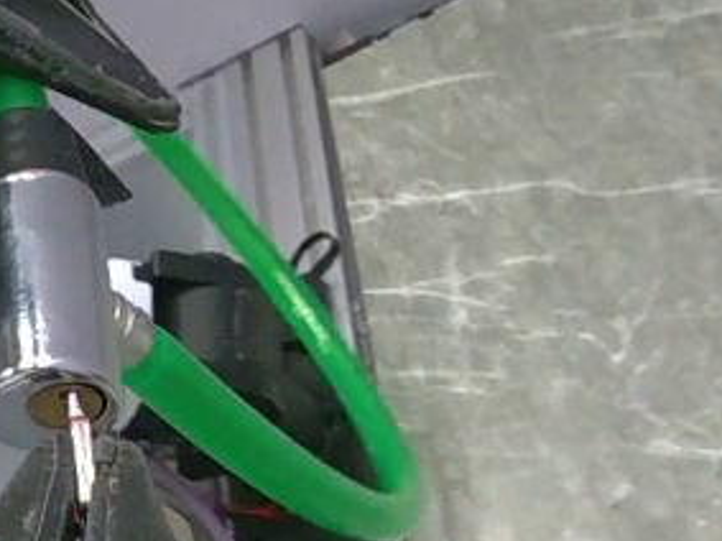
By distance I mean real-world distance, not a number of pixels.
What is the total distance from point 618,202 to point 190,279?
226mm

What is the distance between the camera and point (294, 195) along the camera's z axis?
686 mm

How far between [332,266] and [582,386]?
0.163m

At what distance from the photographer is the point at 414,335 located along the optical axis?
60.2cm

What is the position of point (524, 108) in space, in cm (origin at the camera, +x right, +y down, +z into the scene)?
(8.5, -8.8, 64.4)

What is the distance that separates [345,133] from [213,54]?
12.9 cm

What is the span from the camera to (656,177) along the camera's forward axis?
0.586 meters

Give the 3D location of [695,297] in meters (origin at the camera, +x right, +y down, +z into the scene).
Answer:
(0.149, 0.013, 0.548)

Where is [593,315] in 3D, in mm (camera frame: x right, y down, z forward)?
(107, 22, 564)

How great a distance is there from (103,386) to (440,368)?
44.8 centimetres

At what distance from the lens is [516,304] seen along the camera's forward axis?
1.923 feet

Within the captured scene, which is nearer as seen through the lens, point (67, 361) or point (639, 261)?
point (67, 361)

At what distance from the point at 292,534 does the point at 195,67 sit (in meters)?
0.349

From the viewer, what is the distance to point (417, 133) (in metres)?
0.668

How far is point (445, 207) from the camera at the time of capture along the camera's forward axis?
0.634 m

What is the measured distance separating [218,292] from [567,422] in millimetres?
177

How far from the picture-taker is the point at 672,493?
1.668ft

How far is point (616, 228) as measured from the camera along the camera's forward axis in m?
0.582

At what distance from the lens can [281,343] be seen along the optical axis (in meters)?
0.512
